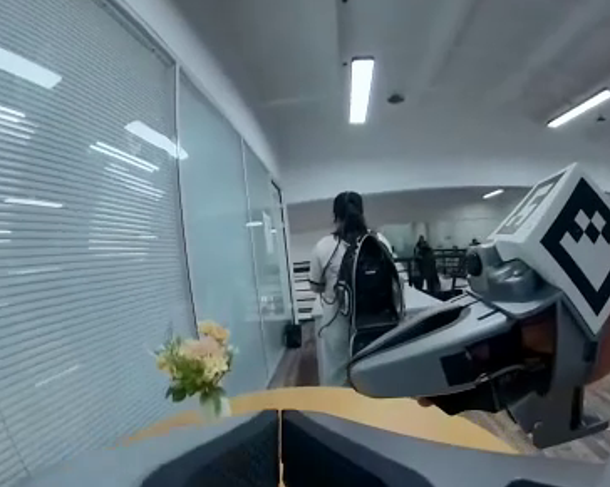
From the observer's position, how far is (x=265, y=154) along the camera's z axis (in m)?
3.174

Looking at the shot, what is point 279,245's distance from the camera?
3317 millimetres

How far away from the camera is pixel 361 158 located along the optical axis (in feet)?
13.043

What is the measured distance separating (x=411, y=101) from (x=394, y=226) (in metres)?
2.323

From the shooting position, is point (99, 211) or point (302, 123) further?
point (302, 123)

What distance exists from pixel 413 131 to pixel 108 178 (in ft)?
13.808

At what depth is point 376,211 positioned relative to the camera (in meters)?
4.917

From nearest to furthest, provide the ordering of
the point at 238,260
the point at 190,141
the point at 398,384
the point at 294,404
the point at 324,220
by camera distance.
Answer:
the point at 398,384 < the point at 294,404 < the point at 190,141 < the point at 238,260 < the point at 324,220

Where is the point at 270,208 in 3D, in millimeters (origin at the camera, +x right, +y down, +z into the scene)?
(-419, -441, 3128)

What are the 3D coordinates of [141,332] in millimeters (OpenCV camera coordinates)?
(-590, 308, 762)

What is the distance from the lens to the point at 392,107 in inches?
148.85

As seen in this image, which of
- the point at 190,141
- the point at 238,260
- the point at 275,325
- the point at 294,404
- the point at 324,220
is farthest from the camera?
the point at 324,220

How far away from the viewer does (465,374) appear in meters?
0.113

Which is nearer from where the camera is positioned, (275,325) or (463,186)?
(275,325)

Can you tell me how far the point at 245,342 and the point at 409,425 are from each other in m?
1.382

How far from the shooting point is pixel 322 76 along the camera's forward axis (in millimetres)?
3002

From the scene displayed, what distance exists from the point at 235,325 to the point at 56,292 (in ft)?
3.899

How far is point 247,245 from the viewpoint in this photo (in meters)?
2.059

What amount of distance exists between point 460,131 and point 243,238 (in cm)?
389.2

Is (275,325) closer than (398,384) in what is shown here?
No

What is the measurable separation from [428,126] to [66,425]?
4883mm

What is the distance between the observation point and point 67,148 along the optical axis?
562mm

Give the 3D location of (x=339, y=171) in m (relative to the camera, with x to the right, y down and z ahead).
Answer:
(0.546, -1.143, 4.031)
